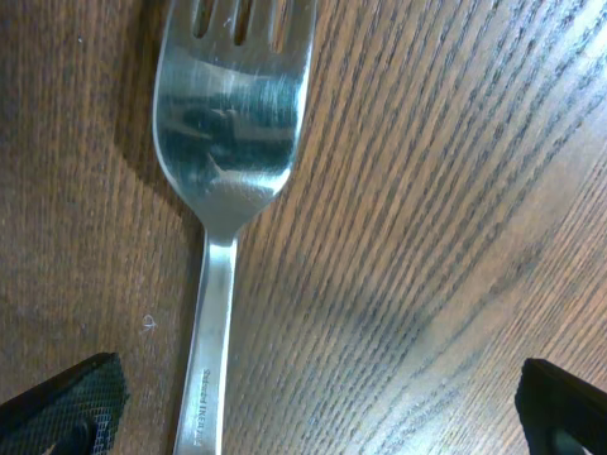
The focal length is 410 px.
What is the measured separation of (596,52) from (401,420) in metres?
0.11

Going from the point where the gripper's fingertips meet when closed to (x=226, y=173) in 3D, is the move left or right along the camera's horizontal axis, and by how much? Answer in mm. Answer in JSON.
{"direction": "left", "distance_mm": 19}

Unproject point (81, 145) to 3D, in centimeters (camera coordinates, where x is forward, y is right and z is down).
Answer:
(9.3, -4.9, -1.8)

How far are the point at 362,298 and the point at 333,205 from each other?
29mm

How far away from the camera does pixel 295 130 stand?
8.7 cm

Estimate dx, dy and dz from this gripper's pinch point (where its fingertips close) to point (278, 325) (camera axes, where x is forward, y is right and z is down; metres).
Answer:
(0.019, -0.010, -0.007)

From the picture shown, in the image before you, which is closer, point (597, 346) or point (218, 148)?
point (218, 148)

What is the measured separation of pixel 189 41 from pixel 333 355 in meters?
0.09

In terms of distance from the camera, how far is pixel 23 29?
83mm

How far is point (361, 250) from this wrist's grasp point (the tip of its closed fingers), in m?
0.03

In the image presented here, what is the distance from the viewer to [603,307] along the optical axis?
113mm

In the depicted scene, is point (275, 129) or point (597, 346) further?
point (597, 346)

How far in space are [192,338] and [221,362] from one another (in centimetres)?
1.1

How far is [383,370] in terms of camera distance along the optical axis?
12.2 cm

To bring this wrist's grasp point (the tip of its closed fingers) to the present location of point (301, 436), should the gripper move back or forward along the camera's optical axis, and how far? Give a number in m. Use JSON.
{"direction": "forward", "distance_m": 0.038}

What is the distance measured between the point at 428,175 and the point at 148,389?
0.331 ft

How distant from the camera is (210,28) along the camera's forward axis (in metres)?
0.08

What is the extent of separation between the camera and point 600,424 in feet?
0.22

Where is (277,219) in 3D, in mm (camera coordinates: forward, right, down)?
(101, -6, -2)

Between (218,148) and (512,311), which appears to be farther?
(512,311)

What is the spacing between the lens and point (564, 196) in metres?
0.10

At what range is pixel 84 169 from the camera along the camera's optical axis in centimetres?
9.5

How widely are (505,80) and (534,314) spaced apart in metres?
0.07

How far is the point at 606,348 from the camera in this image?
0.391 ft

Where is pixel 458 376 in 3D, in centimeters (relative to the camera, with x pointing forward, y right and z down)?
(12.3, 4.7, 4.5)
